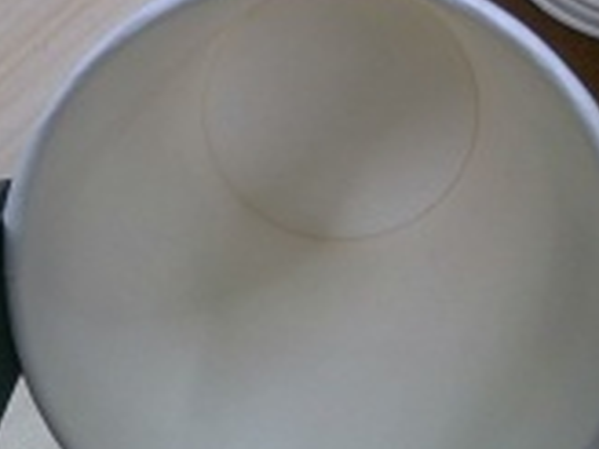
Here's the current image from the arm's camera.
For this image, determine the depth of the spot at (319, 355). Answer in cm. 10.7 centimetres
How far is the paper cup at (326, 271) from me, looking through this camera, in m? 0.125 metres
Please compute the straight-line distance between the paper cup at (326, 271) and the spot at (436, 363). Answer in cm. 2.9 centimetres
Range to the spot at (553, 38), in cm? 20.0 centimetres
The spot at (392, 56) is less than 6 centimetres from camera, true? no
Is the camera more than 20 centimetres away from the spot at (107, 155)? no
